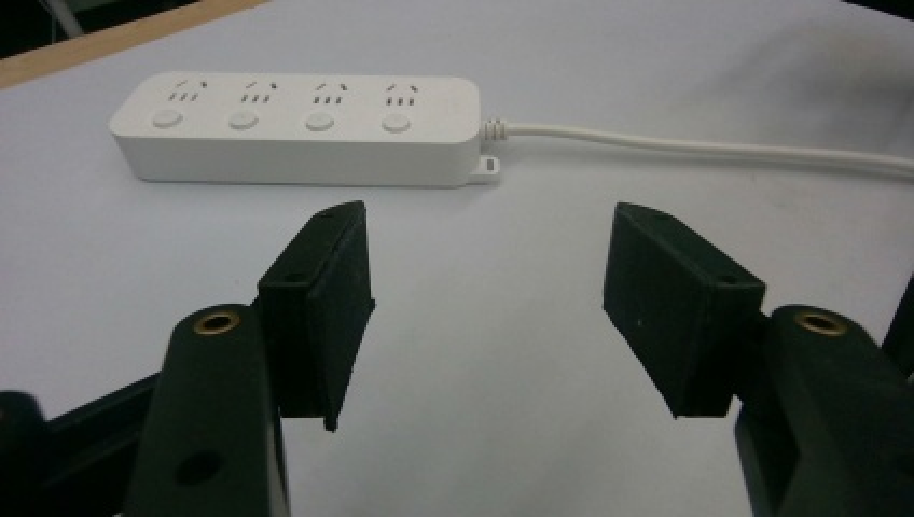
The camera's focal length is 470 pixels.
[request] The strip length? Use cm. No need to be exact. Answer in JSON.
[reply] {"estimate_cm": 20}
